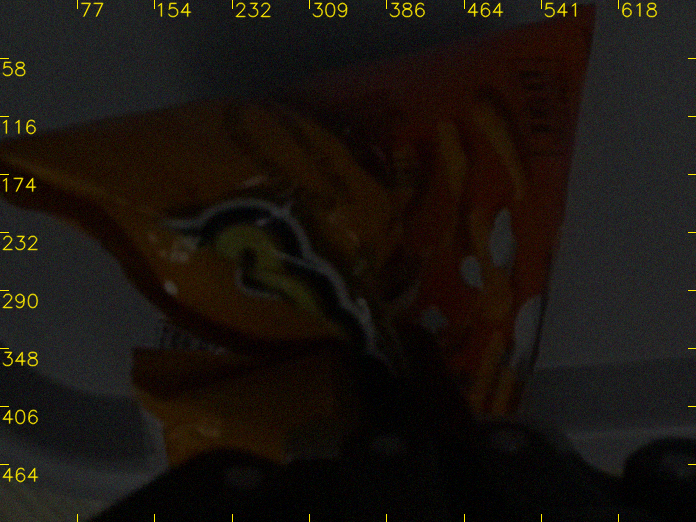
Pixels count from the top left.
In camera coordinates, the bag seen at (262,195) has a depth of 13.9 centimeters.
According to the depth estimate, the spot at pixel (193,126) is 14.6 centimeters from the camera.
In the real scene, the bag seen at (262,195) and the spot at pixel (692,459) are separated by 6.1 centimeters, point to point.
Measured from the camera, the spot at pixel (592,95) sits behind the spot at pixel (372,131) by 8.2 centimeters.
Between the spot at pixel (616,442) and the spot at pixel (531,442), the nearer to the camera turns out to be the spot at pixel (531,442).
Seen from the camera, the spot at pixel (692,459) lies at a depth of 12.7 centimeters.
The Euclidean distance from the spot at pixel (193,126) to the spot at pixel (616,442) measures 15.1 centimeters.
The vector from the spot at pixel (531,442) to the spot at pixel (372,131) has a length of 5.0 centimeters.
